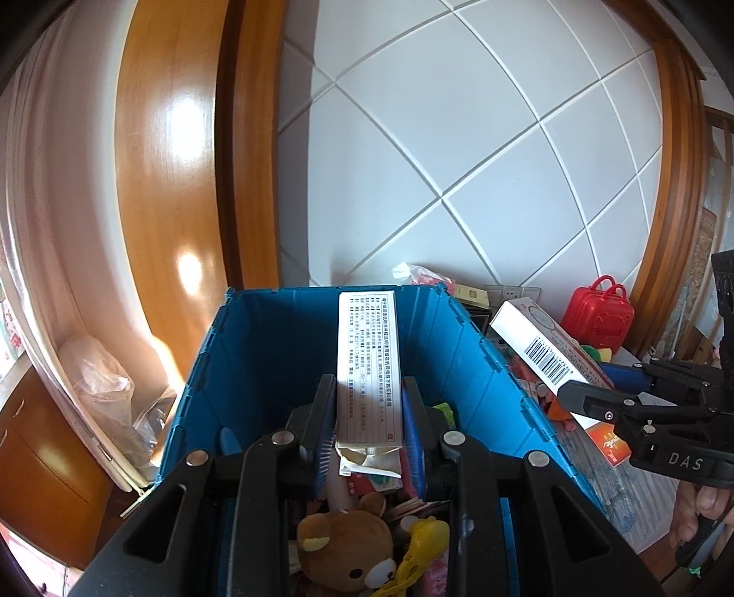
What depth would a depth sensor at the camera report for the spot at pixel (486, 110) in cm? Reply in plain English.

The range from the camera to the spot at pixel (486, 110) is 61.5 centimetres.

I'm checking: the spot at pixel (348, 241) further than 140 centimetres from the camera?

No.

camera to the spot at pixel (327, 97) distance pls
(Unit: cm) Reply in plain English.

The camera depth at the spot at pixel (327, 97) is 58.1 centimetres.

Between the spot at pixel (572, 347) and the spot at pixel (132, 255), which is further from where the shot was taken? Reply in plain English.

From the camera's viewpoint, the farther of the spot at pixel (132, 255) and the spot at pixel (572, 347) is the spot at pixel (132, 255).

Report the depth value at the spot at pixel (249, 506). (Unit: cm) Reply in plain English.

From the look of it, the spot at pixel (249, 506) is 4.9 centimetres from the camera.

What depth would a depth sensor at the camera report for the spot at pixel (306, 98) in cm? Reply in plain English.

The distance from the camera to the spot at pixel (306, 98) is 57.6 centimetres.

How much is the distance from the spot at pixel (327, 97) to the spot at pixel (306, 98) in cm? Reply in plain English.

Straight-line distance, the spot at pixel (327, 97) to the spot at pixel (306, 98): 5.3 centimetres.

